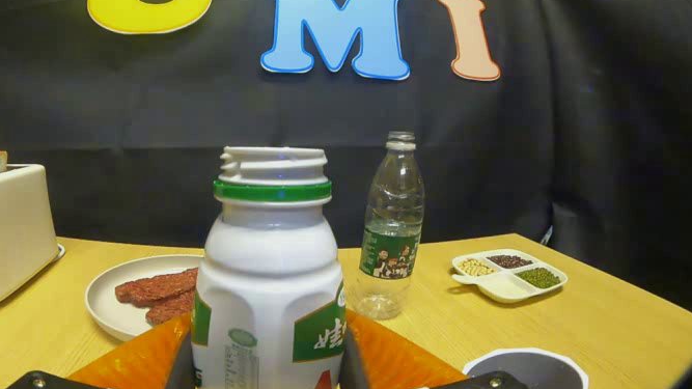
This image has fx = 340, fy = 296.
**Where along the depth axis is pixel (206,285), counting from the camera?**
9.6 centimetres

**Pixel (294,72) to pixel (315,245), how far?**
62.1 centimetres

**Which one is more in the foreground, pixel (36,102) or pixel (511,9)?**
Pixel (36,102)

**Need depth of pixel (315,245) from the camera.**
10.2 centimetres

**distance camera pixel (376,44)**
69.6 centimetres

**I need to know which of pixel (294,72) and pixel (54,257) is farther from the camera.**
Pixel (294,72)

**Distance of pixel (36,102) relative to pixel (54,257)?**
38.7 centimetres

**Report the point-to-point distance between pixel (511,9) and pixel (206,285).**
116.0 centimetres

